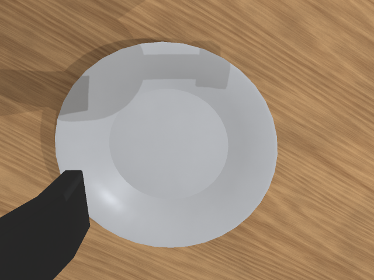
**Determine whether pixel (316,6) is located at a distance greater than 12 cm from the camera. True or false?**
true

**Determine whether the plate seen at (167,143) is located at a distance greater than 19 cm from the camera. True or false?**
true

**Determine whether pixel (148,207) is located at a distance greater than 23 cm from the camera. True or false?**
true

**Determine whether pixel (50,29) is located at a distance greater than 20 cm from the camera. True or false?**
true

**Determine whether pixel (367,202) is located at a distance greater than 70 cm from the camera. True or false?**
false

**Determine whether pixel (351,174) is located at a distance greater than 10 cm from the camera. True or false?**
true

